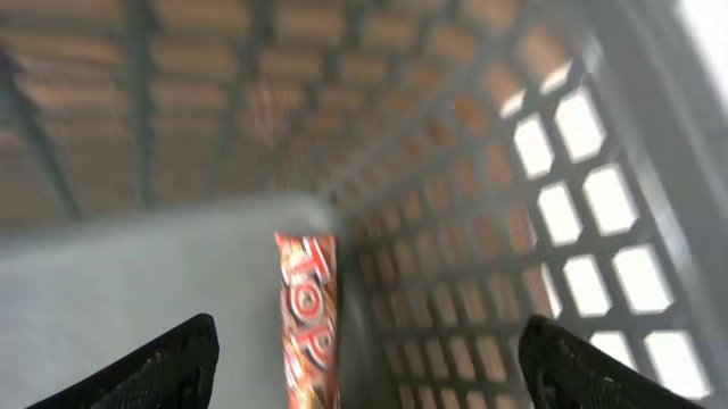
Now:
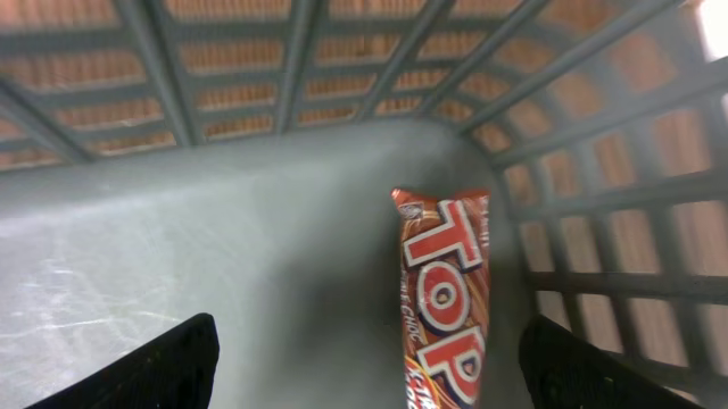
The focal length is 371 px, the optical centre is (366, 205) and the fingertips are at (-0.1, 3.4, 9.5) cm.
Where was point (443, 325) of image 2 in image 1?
[307, 317]
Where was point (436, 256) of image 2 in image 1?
[302, 274]
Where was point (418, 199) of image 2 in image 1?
[289, 238]
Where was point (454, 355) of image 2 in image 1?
[313, 335]
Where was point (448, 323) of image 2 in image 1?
[310, 316]
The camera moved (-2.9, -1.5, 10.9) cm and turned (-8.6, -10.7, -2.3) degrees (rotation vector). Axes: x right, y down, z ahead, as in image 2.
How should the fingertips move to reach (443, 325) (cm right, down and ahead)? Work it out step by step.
In image 1: (307, 317)
Lens distortion: small
Corrected for the turn = (307, 317) rotated by (8.6, 10.7, 2.3) degrees = (375, 256)
Shift in y = 256 - 325 = -69 px
Pixels from centre = 256 - 205 = 51 px
Depth = (focal length * move down - pixels from centre * move ahead) / shift = (371 * (-1.5) - 51 * 10.9) / (-69) = (-556.5 - 555.9) / (-69) = -1112.4 / (-69) = 16.1 cm
Right of the camera = (x - centre x) * depth / focal length = (443 - 366) * 16.1 / 371 = 3.3 cm
Down from the camera = (y - centre y) * depth / focal length = (325 - 205) * 16.1 / 371 = 5.2 cm
From the fingertips = (right, down, depth) - fingertips = (3.3, 5.2, 16.1) - (-0.1, 3.4, 9.5) = (3.4, 1.8, 6.6) cm
Would closing now pinch that exact spot? no
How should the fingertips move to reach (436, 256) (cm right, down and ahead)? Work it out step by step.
In image 1: (302, 274)
Lens distortion: small
Corrected for the turn = (302, 274) rotated by (8.6, 10.7, 2.3) degrees = (371, 216)
Shift in x = 371 - 436 = -65 px
Pixels from centre = 371 - 366 = 5 px
Depth = (focal length * move right - pixels from centre * move ahead) / shift = (371 * (-2.9) - 5 * 10.9) / (-65) = (-1075.9 - 54.5) / (-65) = -1130.4 / (-65) = 17.4 cm
Right of the camera = (x - centre x) * depth / focal length = (436 - 366) * 17.4 / 371 = 3.3 cm
Down from the camera = (y - centre y) * depth / focal length = (256 - 205) * 17.4 / 371 = 2.4 cm
From the fingertips = (right, down, depth) - fingertips = (3.3, 2.4, 17.4) - (-0.1, 3.4, 9.5) = (3.4, -1.0, 7.9) cm
Would closing now pinch that exact spot? no
